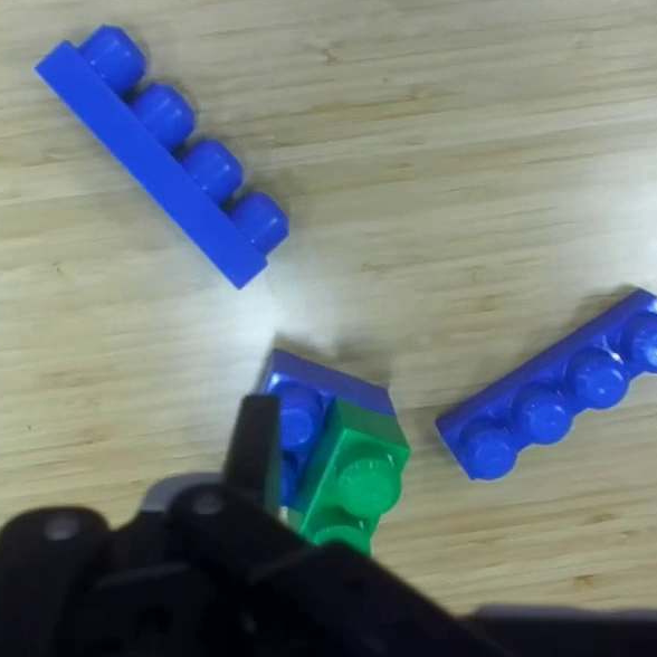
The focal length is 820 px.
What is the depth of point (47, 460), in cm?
41.9
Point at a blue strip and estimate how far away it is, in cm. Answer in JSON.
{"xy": [563, 382], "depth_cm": 40.3}
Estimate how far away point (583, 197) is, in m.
0.405
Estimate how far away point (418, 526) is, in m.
0.444
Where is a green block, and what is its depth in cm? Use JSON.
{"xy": [351, 459], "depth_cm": 34.4}
